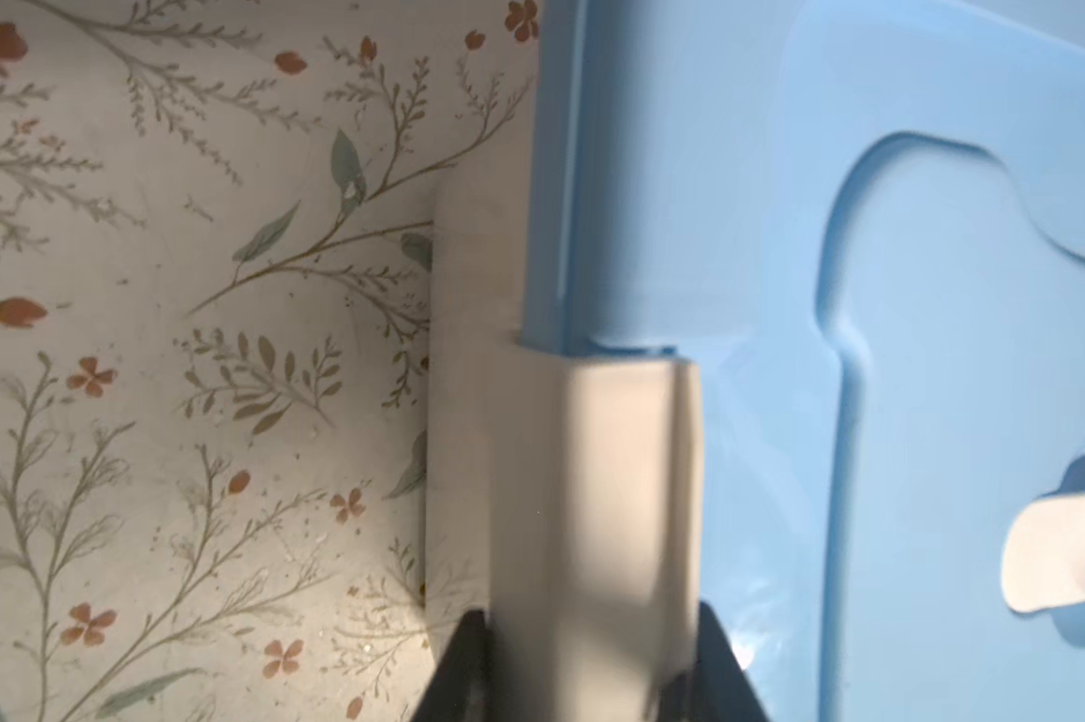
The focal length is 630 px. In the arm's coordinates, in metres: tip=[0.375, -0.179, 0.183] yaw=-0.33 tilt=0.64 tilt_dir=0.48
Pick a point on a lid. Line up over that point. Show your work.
Lid: pixel (990, 214)
Spot straight below the gripper: (578, 650)
Offset right in the image ~ 0.086 m
Offset up in the image ~ 0.062 m
Image right, in the arm's axes = (cos(yaw), sin(yaw)) = (cos(-0.33), sin(-0.33)) = (0.946, -0.324)
Image up, in the arm's axes = (-sin(yaw), cos(yaw)) = (0.324, 0.946)
Move = offset right * image right + offset up * image up = 0.086 * (0.946, -0.324) + 0.062 * (0.324, 0.946) = (0.101, 0.031) m
Goal = tip + move = (0.375, -0.179) + (0.101, 0.031) = (0.476, -0.148) m
Length of the move = sqrt(0.101**2 + 0.031**2) = 0.106 m
Lined up before moving (within 0.02 m)? 0.106 >= 0.02, so no
